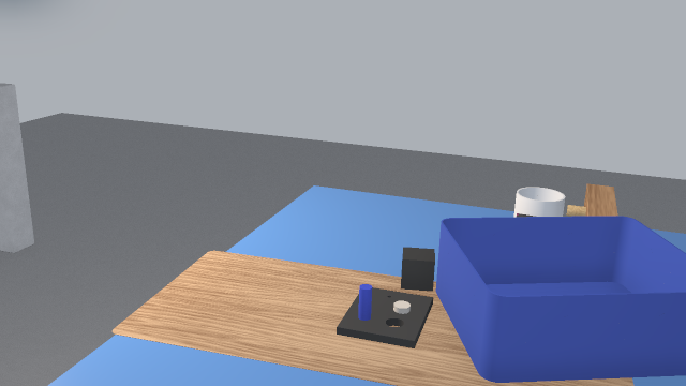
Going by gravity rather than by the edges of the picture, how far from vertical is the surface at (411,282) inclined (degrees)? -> 0°.
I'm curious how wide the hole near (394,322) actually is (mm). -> 25 millimetres.
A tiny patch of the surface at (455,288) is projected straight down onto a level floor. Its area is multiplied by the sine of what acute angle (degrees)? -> 0°.
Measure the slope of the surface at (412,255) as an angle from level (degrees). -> 2°.
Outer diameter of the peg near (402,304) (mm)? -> 23 millimetres.
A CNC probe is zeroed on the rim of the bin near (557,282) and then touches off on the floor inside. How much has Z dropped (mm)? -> 109 millimetres.
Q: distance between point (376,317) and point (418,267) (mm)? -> 131 millimetres.
